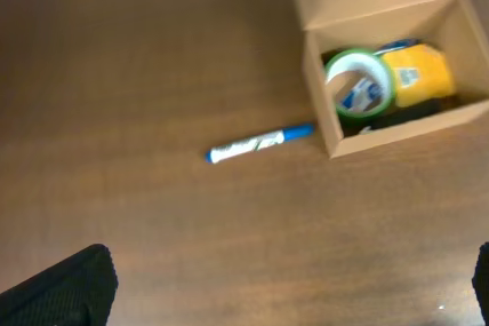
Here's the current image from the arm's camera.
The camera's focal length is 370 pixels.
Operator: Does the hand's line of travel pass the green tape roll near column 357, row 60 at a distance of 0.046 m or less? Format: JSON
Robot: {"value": false}
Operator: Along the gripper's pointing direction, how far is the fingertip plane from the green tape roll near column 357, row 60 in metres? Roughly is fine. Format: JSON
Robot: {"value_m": 0.39}
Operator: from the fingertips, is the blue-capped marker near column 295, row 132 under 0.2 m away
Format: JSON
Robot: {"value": false}
